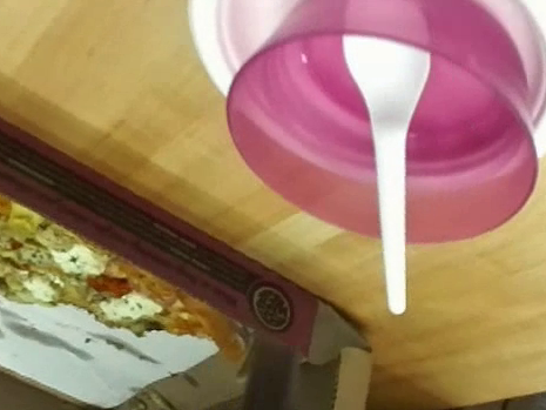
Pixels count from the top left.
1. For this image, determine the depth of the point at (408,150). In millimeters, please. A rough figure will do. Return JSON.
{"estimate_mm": 366}
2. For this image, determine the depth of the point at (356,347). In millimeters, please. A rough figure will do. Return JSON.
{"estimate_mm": 585}
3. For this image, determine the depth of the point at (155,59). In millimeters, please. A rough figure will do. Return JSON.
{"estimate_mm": 417}
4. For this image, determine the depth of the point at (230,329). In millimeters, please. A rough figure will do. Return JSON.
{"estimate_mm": 599}
